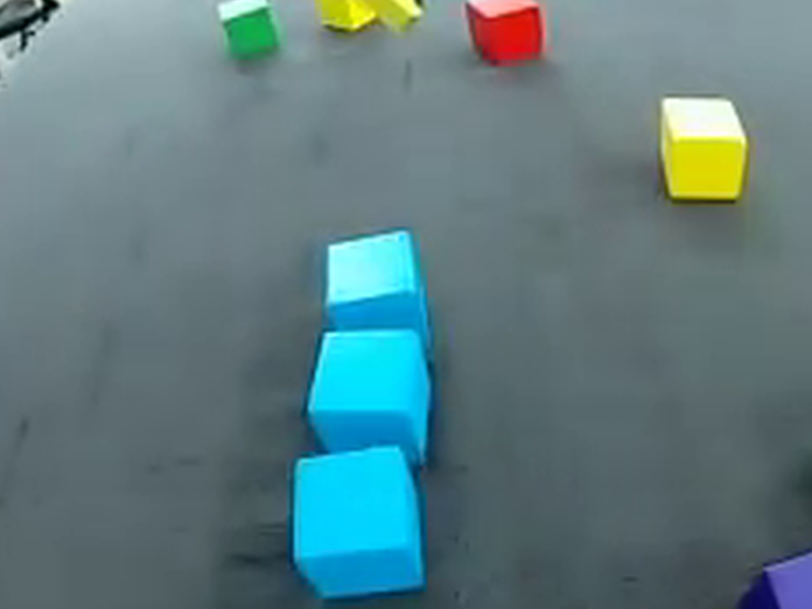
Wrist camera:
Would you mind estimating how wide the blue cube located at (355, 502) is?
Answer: 32 mm
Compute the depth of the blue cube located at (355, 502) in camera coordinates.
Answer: 191 mm
